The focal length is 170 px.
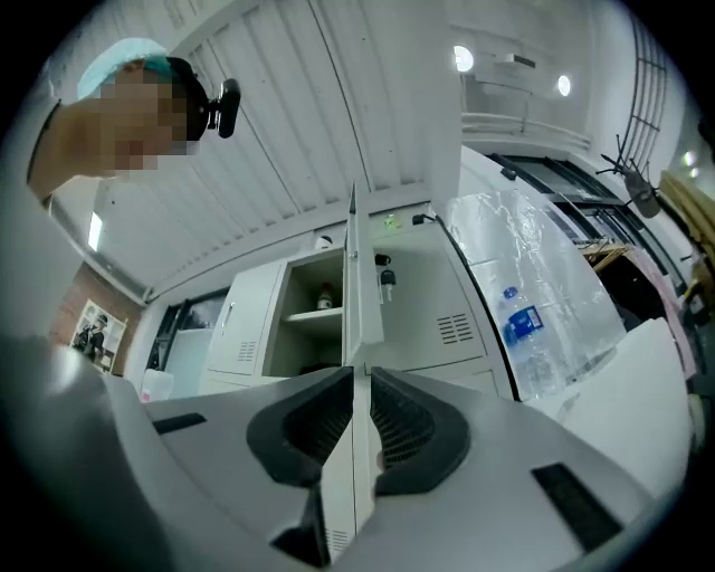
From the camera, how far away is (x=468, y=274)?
402 millimetres

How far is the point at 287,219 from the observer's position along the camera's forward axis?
1.62 metres

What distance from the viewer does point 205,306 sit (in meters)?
2.00

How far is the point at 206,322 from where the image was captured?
178.1 cm

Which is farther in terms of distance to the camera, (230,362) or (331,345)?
(331,345)

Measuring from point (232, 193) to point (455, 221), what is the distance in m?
1.87

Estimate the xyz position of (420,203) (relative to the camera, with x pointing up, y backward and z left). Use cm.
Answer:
(73.1, -136.4, -55.7)

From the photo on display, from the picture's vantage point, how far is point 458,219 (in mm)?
504

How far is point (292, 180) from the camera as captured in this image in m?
1.30

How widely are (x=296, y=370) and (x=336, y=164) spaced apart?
149.0cm

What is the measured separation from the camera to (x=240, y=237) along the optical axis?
173.2 centimetres

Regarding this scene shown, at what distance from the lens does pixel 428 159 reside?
1087 millimetres

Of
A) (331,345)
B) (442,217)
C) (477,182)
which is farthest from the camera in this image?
(477,182)

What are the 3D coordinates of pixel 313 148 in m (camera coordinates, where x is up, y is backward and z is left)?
(1.104, -1.105, 0.355)

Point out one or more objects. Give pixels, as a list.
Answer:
- door [355,279]

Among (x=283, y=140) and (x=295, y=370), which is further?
(x=283, y=140)

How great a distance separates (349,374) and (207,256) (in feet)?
9.09

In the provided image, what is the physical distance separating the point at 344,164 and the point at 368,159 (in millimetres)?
201
